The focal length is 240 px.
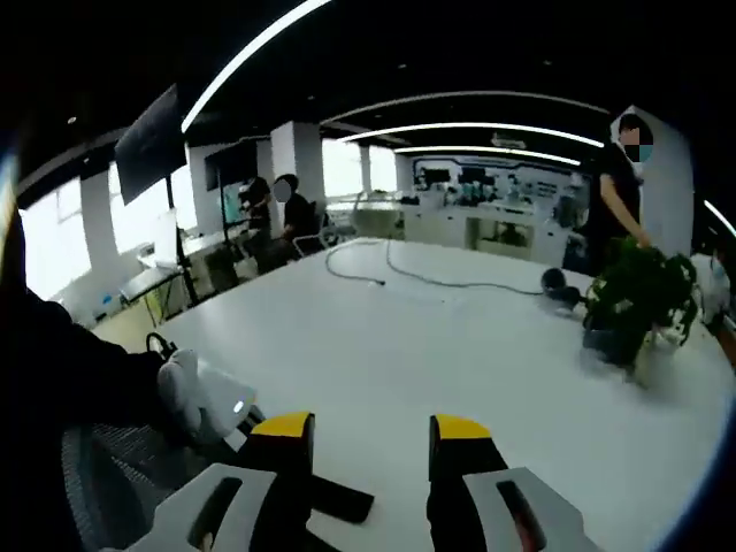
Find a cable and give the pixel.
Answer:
(397, 269)

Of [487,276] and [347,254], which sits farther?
[347,254]

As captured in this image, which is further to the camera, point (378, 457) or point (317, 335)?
point (317, 335)

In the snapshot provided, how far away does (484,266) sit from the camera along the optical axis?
890mm

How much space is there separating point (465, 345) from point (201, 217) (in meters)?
4.294

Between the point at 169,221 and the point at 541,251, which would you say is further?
the point at 541,251

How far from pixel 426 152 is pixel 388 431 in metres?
5.901

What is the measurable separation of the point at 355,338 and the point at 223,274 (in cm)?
200.2

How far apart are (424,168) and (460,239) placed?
3406 millimetres

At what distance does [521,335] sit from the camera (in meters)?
0.474

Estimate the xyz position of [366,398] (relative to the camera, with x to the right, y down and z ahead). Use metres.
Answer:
(-0.003, 0.159, 0.363)

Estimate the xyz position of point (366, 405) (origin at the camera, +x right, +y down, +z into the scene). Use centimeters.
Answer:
(-0.3, 16.5, 35.0)

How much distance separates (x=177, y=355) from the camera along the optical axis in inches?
5.37

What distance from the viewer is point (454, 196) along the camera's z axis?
4.527m

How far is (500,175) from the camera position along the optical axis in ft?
13.466

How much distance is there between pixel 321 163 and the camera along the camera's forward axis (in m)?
3.796

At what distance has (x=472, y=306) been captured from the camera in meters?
0.606

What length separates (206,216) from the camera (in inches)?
128.28
